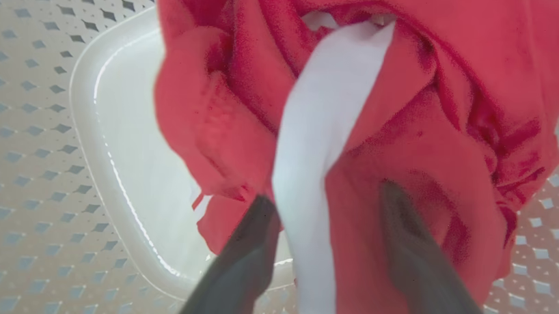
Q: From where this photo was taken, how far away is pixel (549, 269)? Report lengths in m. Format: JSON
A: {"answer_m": 0.14}
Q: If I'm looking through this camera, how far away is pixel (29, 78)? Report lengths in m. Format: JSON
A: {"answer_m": 0.19}
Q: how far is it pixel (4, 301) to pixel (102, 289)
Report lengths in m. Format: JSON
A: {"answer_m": 0.05}
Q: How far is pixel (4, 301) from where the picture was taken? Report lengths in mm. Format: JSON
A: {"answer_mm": 156}
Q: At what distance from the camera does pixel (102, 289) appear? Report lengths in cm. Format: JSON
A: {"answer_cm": 20}
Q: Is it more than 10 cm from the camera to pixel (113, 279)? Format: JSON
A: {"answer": true}
